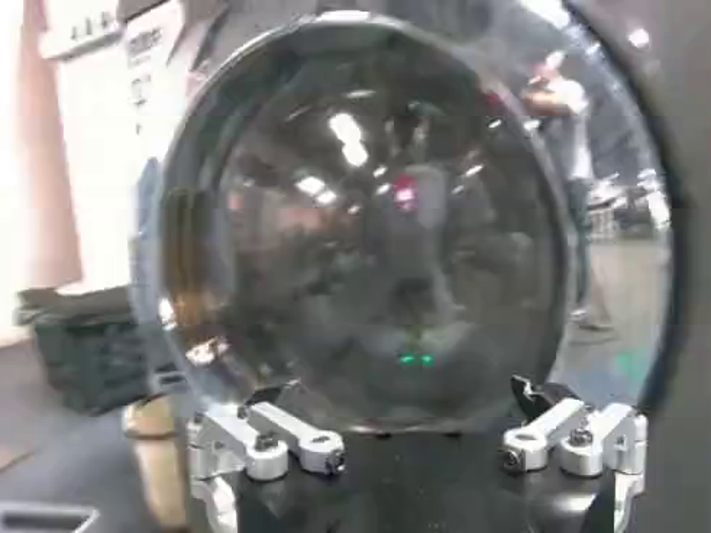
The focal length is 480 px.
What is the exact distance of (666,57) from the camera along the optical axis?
335mm

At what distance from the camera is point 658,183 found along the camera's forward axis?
0.347m

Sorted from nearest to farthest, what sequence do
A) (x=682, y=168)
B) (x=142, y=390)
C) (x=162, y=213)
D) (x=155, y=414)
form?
1. (x=682, y=168)
2. (x=162, y=213)
3. (x=155, y=414)
4. (x=142, y=390)

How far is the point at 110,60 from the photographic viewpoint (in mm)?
1698

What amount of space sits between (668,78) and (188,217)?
0.485 metres

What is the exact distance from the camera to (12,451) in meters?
1.540

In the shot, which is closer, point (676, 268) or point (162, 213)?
point (676, 268)

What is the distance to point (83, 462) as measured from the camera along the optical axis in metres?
1.389

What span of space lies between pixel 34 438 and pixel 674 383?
73.87 inches

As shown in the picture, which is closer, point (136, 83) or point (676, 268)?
point (676, 268)

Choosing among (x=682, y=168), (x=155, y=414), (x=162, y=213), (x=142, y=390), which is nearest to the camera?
(x=682, y=168)

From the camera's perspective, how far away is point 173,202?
546 millimetres

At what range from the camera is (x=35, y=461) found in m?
1.444

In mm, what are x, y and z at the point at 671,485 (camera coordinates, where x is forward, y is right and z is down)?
(369, 259, 180)

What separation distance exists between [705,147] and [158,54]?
529 mm

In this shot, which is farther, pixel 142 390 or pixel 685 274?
pixel 142 390

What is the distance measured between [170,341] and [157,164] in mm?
198

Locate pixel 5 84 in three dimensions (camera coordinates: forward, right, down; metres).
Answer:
(1.471, -1.020, -0.529)

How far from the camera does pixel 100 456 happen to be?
55.42 inches

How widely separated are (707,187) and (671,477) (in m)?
0.233

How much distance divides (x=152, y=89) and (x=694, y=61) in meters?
0.510

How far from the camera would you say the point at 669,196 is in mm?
347

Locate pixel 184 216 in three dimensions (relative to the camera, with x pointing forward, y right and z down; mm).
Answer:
(561, -194, -57)
